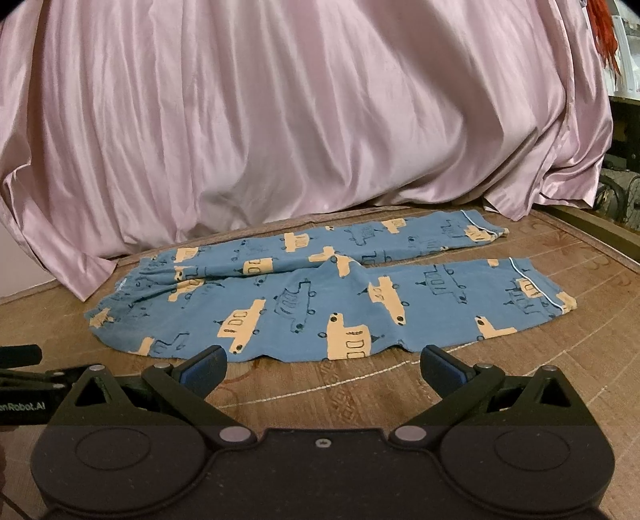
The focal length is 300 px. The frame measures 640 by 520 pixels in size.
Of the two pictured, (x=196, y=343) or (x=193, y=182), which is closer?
(x=196, y=343)

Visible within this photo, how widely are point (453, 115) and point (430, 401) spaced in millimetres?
538

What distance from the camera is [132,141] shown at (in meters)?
0.472

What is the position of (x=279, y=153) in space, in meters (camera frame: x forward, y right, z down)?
(0.543, -0.091, -0.234)

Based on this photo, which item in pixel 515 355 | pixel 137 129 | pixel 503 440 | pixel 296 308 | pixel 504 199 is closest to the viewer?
pixel 503 440

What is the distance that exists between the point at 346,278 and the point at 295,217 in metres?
0.290

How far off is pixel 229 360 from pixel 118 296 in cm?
26.3

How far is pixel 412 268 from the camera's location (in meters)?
0.384

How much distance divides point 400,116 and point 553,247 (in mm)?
381

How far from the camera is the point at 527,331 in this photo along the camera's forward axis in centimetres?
24.4

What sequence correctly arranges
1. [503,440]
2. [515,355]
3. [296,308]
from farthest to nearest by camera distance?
[296,308], [515,355], [503,440]

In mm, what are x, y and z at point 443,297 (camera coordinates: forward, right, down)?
(316, 131, 27)

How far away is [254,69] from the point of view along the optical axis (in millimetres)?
446

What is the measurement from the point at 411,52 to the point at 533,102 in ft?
0.875

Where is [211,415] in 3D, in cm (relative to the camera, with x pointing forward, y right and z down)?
(6.1, -2.7, 3.4)

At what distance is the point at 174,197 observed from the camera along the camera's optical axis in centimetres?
54.6

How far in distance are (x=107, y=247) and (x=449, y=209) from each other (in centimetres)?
73.0

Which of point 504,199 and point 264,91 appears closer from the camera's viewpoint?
point 264,91

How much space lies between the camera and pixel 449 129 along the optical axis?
0.512m

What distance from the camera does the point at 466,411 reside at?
62mm

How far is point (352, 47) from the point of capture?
48.0 cm

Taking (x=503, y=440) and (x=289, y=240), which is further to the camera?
(x=289, y=240)

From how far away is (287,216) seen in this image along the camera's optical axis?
618 mm
